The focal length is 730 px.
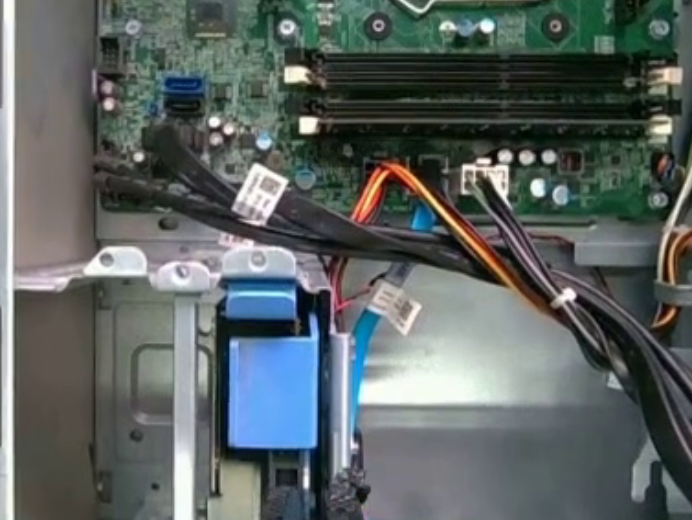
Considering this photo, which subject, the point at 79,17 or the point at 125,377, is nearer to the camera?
the point at 79,17

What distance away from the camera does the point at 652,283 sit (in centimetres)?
33.0

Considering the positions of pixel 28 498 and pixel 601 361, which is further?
pixel 601 361

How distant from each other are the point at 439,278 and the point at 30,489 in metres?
0.190

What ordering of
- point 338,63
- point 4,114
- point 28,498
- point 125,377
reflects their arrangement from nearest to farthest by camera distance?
1. point 4,114
2. point 28,498
3. point 338,63
4. point 125,377

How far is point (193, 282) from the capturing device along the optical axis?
16.9 centimetres

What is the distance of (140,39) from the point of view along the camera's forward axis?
0.986ft

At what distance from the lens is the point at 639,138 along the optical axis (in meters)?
0.317

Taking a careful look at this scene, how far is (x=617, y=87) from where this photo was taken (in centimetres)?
31.0

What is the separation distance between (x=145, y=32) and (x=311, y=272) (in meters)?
0.144

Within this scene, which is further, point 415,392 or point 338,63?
point 415,392

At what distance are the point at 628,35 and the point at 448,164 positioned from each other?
0.313 feet

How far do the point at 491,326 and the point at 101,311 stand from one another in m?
0.175

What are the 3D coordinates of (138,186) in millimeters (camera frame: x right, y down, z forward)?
(-75, -27, 256)

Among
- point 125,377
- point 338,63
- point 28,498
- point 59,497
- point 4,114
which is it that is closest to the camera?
point 4,114

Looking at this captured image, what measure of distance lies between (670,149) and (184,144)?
206 millimetres

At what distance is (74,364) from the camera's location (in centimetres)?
28.4

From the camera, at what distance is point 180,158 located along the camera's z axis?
9.80 inches

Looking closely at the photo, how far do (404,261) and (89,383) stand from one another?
5.85 inches

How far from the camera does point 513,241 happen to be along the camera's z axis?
10.49 inches

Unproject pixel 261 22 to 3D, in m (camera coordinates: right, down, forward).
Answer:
(-0.036, -0.101, 0.305)

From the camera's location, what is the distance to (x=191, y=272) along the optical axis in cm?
16.9

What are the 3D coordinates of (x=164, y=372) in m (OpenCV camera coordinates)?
(-0.082, 0.050, 0.322)
